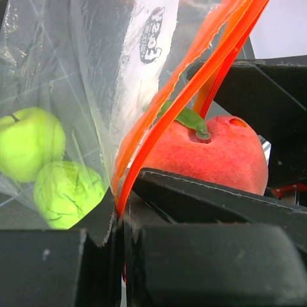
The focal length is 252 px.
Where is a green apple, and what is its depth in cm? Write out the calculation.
Location: (25, 142)
Edge pixels: (5, 116), (43, 165)
Span in the image = sqrt((43 - 5)**2 + (165 - 116)**2) = 62 px
True span ~ 7.4 cm
Depth = focal length * true span / span in the image = 252 * 7.4 / 62 = 30.1 cm
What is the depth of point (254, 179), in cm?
11.8
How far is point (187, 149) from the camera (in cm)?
12.6
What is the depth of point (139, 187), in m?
0.107
